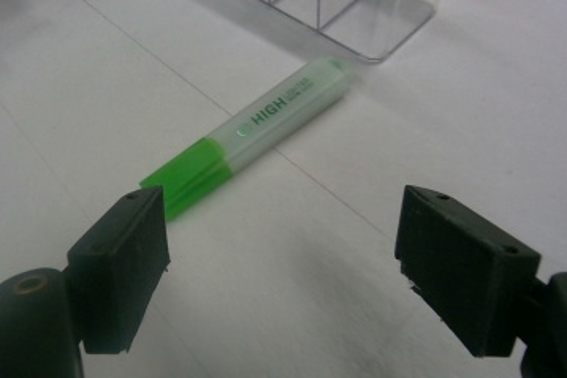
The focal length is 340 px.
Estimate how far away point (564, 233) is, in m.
0.138
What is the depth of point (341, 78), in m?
0.172
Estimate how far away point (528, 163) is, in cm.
15.3
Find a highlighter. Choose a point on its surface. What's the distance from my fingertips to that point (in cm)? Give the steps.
Where the fingertips would meet: pixel (278, 214), depth: about 11.2 cm
Highlighter: pixel (254, 136), depth: about 16.4 cm
Ahead = object depth - fingertip depth = 16.4 - 11.2 = 5.2 cm
Right of the fingertips: about -0.7 cm
Down from the fingertips: about -3.3 cm
Total distance = sqrt(ahead^2 + right^2 + down^2) = sqrt(5.2^2 + (-0.7)^2 + (-3.3)^2) = 6.2 cm
